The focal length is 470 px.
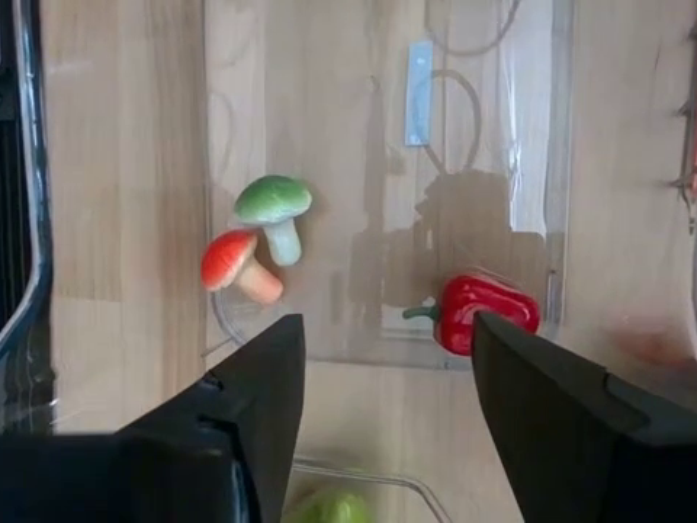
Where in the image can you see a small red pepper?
(488, 304)

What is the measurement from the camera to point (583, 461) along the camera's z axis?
66mm

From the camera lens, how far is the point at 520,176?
180 mm

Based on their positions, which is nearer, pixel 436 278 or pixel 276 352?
pixel 276 352

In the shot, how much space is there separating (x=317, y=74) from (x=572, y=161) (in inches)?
4.16

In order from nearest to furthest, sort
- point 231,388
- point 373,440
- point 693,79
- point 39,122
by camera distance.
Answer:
point 231,388
point 693,79
point 373,440
point 39,122

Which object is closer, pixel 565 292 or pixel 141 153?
pixel 565 292

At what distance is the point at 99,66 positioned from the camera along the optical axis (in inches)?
8.56

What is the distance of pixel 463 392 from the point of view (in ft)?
0.628

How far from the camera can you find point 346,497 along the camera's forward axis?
0.559ft

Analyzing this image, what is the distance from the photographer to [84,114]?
0.726 ft

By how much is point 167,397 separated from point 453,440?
0.133 meters

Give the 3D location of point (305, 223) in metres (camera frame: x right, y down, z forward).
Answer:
(-0.018, -0.016, 0.200)

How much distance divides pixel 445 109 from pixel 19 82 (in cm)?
19.6

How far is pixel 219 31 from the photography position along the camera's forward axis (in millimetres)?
202

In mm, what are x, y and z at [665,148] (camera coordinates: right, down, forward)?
(113, -40, 168)

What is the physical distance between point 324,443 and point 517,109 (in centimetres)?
15.9

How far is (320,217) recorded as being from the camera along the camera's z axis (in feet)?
0.652
